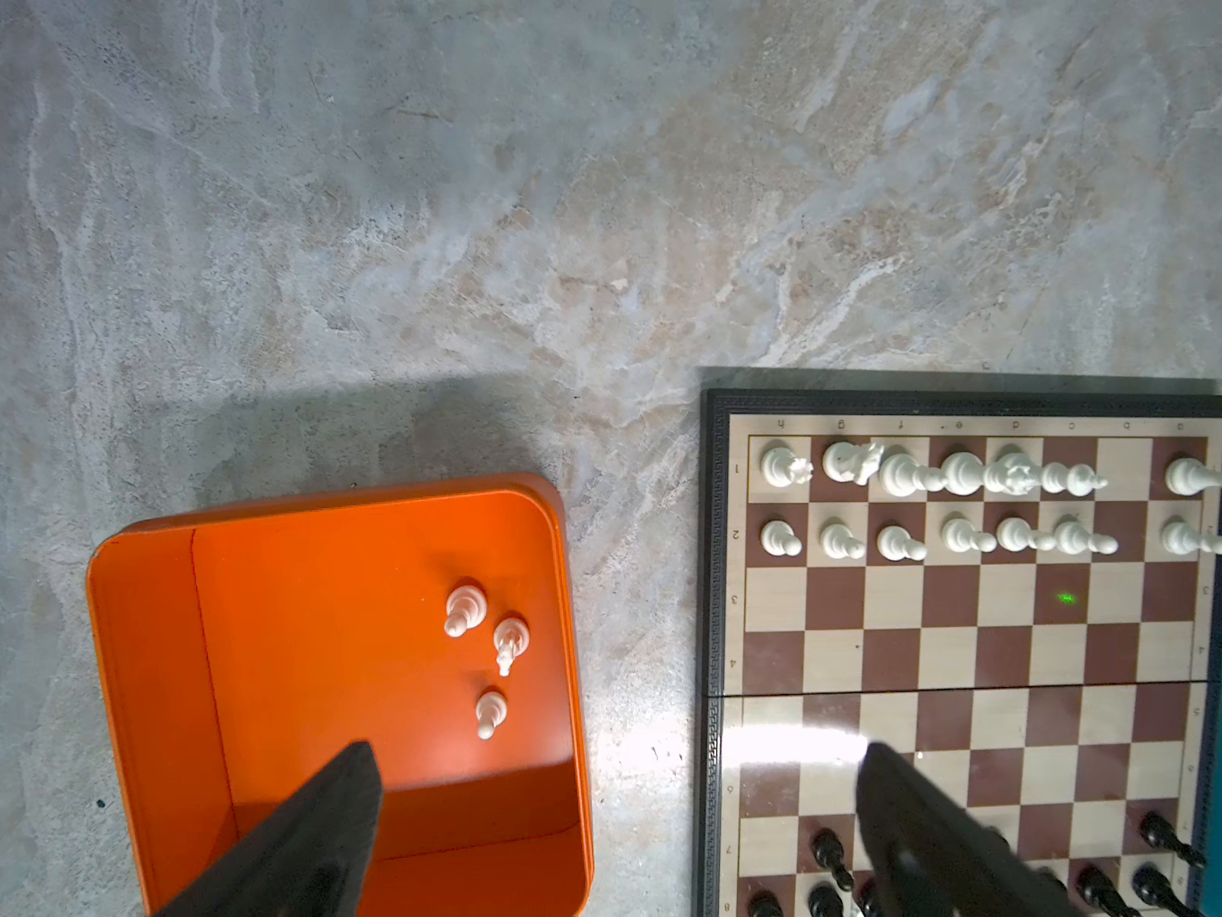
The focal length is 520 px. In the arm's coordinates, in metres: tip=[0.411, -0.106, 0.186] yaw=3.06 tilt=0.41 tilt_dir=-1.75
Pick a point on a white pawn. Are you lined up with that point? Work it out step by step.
White pawn: pixel (1184, 539)
Going straight down, the gripper lands at: (596, 554)
Error right in the picture ≈ 0.305 m
Error up in the picture ≈ 0.009 m
Picture right, in the arm's axes = (cos(yaw), sin(yaw)) = (cos(3.06), sin(3.06)) = (-0.997, 0.082)
Picture up, in the arm's axes = (-sin(yaw), cos(yaw)) = (-0.082, -0.997)
Move = error right * picture right + error up * picture up = 0.305 * (-0.997, 0.082) + 0.009 * (-0.082, -0.997) = (-0.305, 0.016) m
Target = tip + move = (0.411, -0.106) + (-0.305, 0.016) = (0.106, -0.090) m
Distance to move = sqrt((-0.305)^2 + 0.016^2) = 0.305 m
Lined up (within 0.02 m)? 0.305 >= 0.02, so no
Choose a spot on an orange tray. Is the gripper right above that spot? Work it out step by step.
Orange tray: pixel (278, 647)
Going straight down, the gripper lands at: (596, 554)
Error right in the picture ≈ -0.161 m
Error up in the picture ≈ -0.041 m
Picture right, in the arm's axes = (cos(yaw), sin(yaw)) = (cos(3.06), sin(3.06)) = (-0.997, 0.082)
Picture up, in the arm's axes = (-sin(yaw), cos(yaw)) = (-0.082, -0.997)
Move = error right * picture right + error up * picture up = -0.161 * (-0.997, 0.082) + (-0.041) * (-0.082, -0.997) = (0.164, 0.028) m
Target = tip + move = (0.411, -0.106) + (0.164, 0.028) = (0.575, -0.078) m
Distance to move = sqrt(0.164^2 + 0.028^2) = 0.166 m
Lined up (within 0.02 m)? 0.166 >= 0.02, so no
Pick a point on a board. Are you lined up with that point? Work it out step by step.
Board: pixel (1026, 666)
Going straight down, the gripper lands at: (596, 554)
Error right in the picture ≈ 0.229 m
Error up in the picture ≈ -0.055 m
Picture right, in the arm's axes = (cos(yaw), sin(yaw)) = (cos(3.06), sin(3.06)) = (-0.997, 0.082)
Picture up, in the arm's axes = (-sin(yaw), cos(yaw)) = (-0.082, -0.997)
Move = error right * picture right + error up * picture up = 0.229 * (-0.997, 0.082) + (-0.055) * (-0.082, -0.997) = (-0.224, 0.074) m
Target = tip + move = (0.411, -0.106) + (-0.224, 0.074) = (0.187, -0.032) m
Distance to move = sqrt((-0.224)^2 + 0.074^2) = 0.236 m
Lined up (within 0.02 m)? 0.236 >= 0.02, so no
